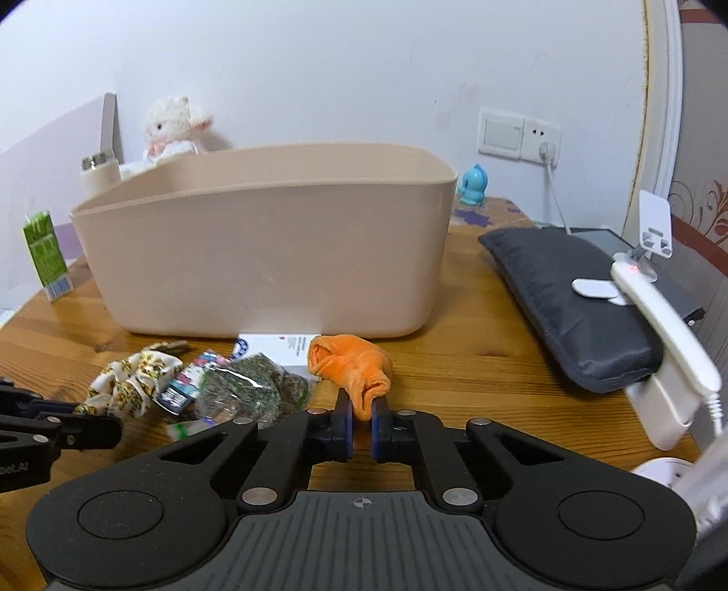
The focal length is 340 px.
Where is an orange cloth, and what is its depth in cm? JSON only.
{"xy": [347, 360], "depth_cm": 14.5}
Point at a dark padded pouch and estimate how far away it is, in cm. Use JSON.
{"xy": [605, 345], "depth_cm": 18.4}
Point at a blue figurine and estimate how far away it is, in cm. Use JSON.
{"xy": [473, 183], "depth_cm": 52.5}
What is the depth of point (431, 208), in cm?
18.2
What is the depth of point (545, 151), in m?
0.53
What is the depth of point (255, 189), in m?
0.17
